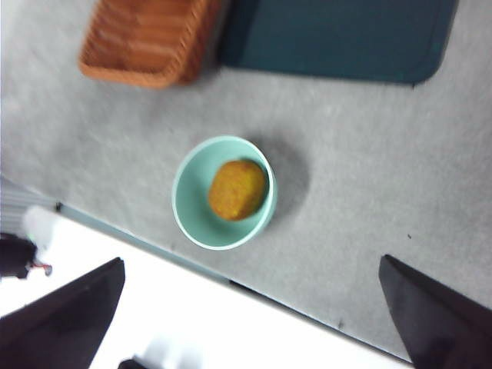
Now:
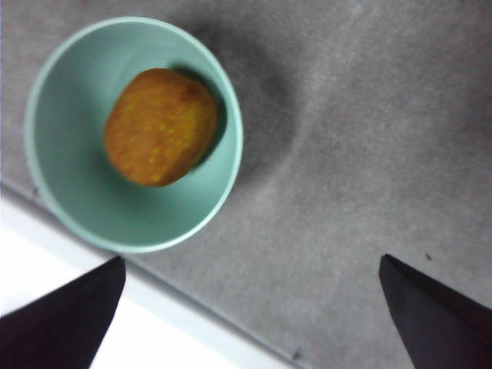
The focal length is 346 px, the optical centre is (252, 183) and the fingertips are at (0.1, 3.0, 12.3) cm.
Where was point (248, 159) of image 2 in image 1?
[287, 199]
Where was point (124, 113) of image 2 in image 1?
[217, 183]
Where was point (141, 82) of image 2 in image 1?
[224, 167]
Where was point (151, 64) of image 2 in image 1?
[229, 160]
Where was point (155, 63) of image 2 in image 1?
[231, 159]
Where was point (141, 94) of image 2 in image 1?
[224, 171]
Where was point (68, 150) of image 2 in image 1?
[191, 207]
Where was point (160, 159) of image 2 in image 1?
[235, 201]
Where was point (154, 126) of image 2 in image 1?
[231, 185]
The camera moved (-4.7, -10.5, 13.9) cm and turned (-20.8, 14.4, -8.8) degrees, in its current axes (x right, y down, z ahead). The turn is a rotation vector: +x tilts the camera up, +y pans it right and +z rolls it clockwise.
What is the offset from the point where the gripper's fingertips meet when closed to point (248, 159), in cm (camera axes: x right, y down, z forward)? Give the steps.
Same point in image 1: (287, 199)
Lens distortion: small
Corrected for the turn = (287, 199) rotated by (20.8, -14.4, 8.8) degrees = (206, 68)
Disparity in y = 68 − 159 = -91 px
Pixels from centre = 68 − 183 = -115 px
Depth = (focal length × move down − pixels from centre × move ahead) / disparity = (346 × (-10.5) − (-115) × 13.9) / (-91) = (-3633 − (-1598.5)) / (-91) = -2034.5 / (-91) = 22.4 cm
Right of the camera = (x − centre x) × depth / focal length = (248 − 252) × 22.4 / 346 = -0.3 cm
Down from the camera = (y − centre y) × depth / focal length = (159 − 183) × 22.4 / 346 = -1.6 cm
From the fingertips = (right, down, depth) − fingertips = (-0.3, -1.6, 22.4) − (0.1, 3.0, 12.3) = (-0.4, -4.6, 10.1) cm
Between the fingers? no
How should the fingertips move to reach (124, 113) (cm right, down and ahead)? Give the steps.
Same point in image 1: (217, 183)
Lens distortion: small
Corrected for the turn = (217, 183) rotated by (20.8, -14.4, 8.8) degrees = (129, 33)
Disparity in y = 33 − 113 = -80 px
Pixels from centre = 33 − 183 = -150 px
Depth = (focal length × move down − pixels from centre × move ahead) / disparity = (346 × (-10.5) − (-150) × 13.9) / (-80) = (-3633 − (-2085)) / (-80) = -1548 / (-80) = 19.4 cm
Right of the camera = (x − centre x) × depth / focal length = (124 − 252) × 19.4 / 346 = -7.2 cm
Down from the camera = (y − centre y) × depth / focal length = (113 − 183) × 19.4 / 346 = -3.9 cm
From the fingertips = (right, down, depth) − fingertips = (-7.2, -3.9, 19.4) − (0.1, 3.0, 12.3) = (-7.3, -6.9, 7.1) cm
Between the fingers? no
